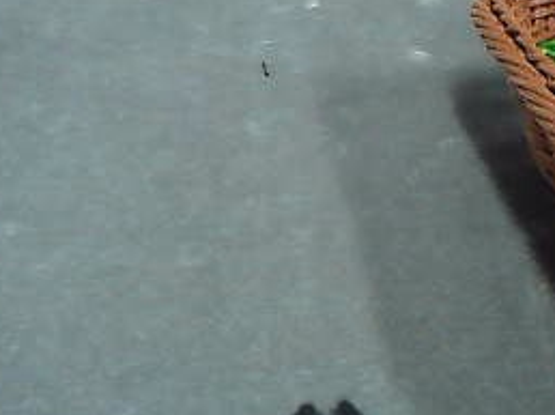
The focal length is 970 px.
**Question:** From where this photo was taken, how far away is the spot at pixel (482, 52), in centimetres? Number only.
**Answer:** 48.7

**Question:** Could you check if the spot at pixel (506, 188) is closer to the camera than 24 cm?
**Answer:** No

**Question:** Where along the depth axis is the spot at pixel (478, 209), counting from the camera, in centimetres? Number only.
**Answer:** 37.4

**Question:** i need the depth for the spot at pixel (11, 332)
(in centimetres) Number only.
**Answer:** 32.2

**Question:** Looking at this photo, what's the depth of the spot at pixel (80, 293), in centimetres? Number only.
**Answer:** 33.7

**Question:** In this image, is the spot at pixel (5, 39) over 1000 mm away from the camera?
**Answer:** No

